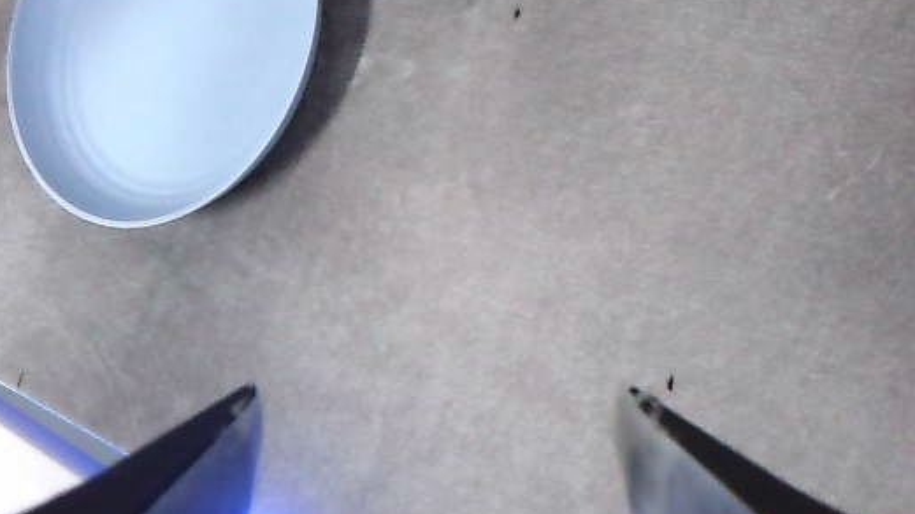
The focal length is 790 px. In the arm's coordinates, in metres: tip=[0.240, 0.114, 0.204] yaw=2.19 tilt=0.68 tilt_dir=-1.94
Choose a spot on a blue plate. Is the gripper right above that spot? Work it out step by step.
Blue plate: pixel (167, 30)
Where the gripper would land: (660, 420)
Offset right in the picture ~ -0.242 m
Offset up in the picture ~ 0.195 m
Picture right, in the arm's axes = (cos(yaw), sin(yaw)) = (cos(2.19), sin(2.19)) = (-0.580, 0.814)
Picture up, in the arm's axes = (-sin(yaw), cos(yaw)) = (-0.814, -0.580)
Move = offset right * picture right + offset up * picture up = -0.242 * (-0.580, 0.814) + 0.195 * (-0.814, -0.580) = (-0.018, -0.310) m
Target = tip + move = (0.240, 0.114) + (-0.018, -0.310) = (0.222, -0.196) m
Distance to move = sqrt((-0.018)**2 + (-0.310)**2) = 0.311 m
Lined up (within 0.02 m)? 0.311 >= 0.02, so no
